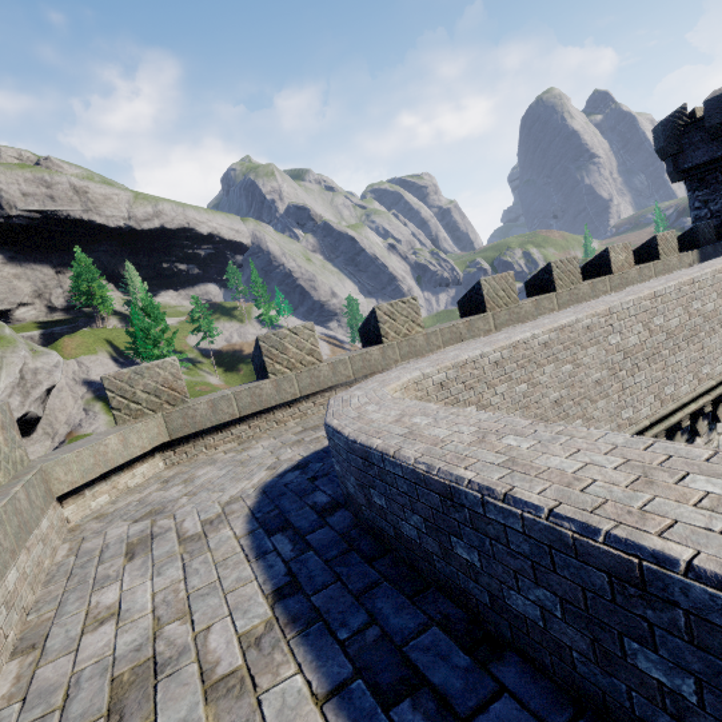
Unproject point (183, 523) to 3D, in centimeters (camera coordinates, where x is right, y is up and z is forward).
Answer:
(-226, -208, 551)

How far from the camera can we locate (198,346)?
254 ft

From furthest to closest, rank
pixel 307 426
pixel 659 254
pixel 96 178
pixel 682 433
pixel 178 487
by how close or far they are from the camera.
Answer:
pixel 96 178 > pixel 659 254 > pixel 682 433 > pixel 307 426 > pixel 178 487

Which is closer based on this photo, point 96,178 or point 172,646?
point 172,646

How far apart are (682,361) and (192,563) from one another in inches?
394

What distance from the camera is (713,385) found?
946 cm

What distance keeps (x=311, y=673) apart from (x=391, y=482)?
1.30m

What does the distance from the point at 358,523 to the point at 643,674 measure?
9.58 feet

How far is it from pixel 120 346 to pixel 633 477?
74790 millimetres

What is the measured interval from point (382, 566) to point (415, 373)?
118 inches

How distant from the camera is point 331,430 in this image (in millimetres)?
4360

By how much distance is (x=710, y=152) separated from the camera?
20.5 metres

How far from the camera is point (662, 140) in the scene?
2172 cm

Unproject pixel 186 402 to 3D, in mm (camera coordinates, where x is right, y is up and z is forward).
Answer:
(-3526, -851, 8751)

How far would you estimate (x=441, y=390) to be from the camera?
6.18 meters

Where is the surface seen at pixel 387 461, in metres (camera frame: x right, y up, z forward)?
(0.21, -0.76, 3.22)

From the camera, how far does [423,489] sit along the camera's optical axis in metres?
2.84

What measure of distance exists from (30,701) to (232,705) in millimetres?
1656

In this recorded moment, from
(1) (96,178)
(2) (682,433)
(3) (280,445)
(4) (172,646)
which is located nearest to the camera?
(4) (172,646)

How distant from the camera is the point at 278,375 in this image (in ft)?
31.4

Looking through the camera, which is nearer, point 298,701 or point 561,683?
point 561,683

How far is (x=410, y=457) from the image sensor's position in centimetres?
298

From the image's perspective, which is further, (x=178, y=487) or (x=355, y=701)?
(x=178, y=487)
